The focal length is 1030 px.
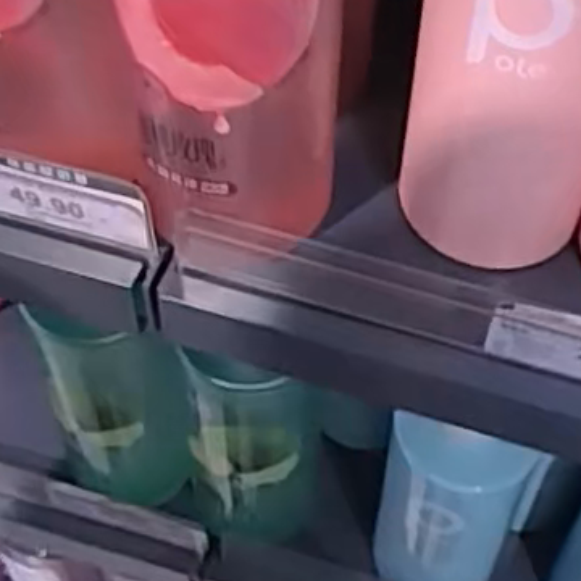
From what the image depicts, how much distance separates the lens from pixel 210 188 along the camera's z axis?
38.3cm

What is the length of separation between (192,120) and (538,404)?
0.169 meters

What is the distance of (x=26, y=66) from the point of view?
1.340 ft

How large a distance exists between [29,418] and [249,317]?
0.485 meters

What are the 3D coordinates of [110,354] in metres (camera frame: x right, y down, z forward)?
(-0.095, 0.032, 0.568)

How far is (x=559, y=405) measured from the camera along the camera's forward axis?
392mm

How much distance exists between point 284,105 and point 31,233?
12.1cm

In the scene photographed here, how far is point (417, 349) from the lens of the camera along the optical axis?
1.326 ft

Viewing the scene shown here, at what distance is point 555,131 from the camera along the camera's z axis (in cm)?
36.3

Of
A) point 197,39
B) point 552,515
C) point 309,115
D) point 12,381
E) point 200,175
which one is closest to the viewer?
point 197,39

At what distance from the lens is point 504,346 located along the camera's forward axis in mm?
392

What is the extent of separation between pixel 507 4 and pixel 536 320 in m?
0.117

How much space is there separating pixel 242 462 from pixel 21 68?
0.269 m

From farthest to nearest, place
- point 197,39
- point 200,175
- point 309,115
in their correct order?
point 309,115 → point 200,175 → point 197,39

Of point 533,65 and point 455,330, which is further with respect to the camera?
point 455,330

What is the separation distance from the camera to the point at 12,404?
850mm

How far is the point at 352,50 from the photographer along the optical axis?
47.9cm

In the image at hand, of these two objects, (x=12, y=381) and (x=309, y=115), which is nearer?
(x=309, y=115)

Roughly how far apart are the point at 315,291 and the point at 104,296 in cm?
8.7

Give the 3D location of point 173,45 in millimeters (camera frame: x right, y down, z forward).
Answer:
(-37, -78, 326)

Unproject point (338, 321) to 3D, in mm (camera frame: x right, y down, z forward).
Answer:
(19, 12, 410)

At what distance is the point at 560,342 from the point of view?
37.4 centimetres
